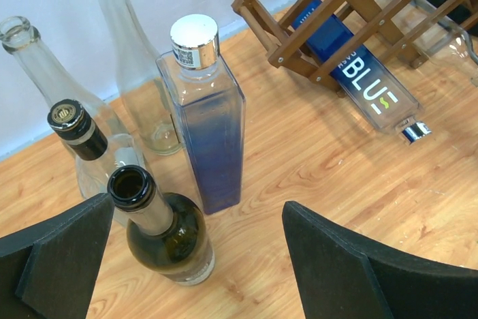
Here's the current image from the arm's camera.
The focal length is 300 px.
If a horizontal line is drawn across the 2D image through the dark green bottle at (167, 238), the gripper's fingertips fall above it.
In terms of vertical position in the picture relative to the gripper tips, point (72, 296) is further down.
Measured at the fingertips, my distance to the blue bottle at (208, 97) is 104mm.
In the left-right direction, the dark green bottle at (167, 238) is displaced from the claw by 24mm to the left.
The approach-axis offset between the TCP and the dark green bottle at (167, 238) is 28mm.
